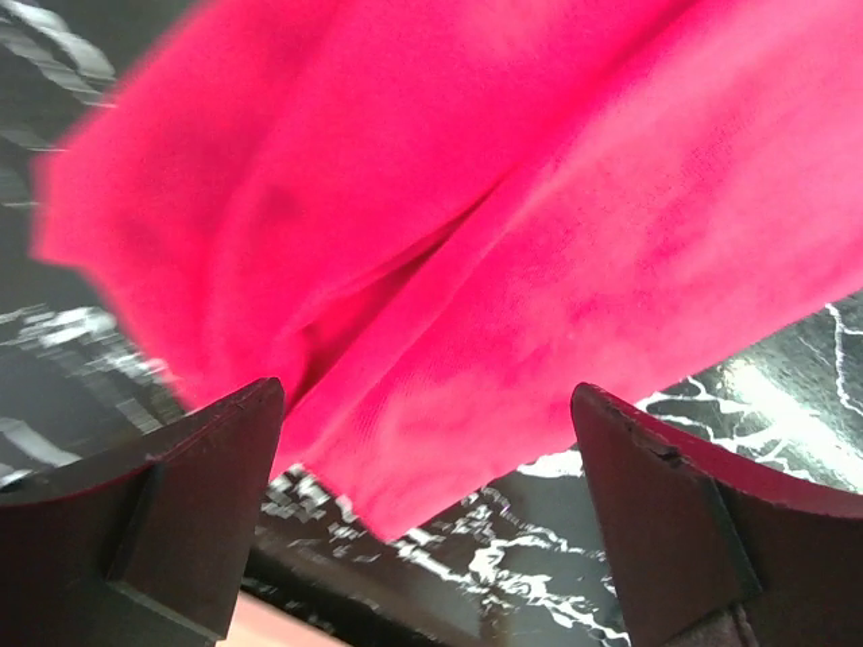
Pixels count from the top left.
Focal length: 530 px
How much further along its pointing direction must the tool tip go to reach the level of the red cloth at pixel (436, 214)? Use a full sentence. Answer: The approach depth from the fingertips to the red cloth at pixel (436, 214) is about 5.0 cm.
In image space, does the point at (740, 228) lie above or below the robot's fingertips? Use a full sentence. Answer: The point at (740, 228) appears above the robot's fingertips in the shot.
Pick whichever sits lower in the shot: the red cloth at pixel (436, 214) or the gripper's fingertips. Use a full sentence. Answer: In the shot, the gripper's fingertips appear lower than the red cloth at pixel (436, 214).
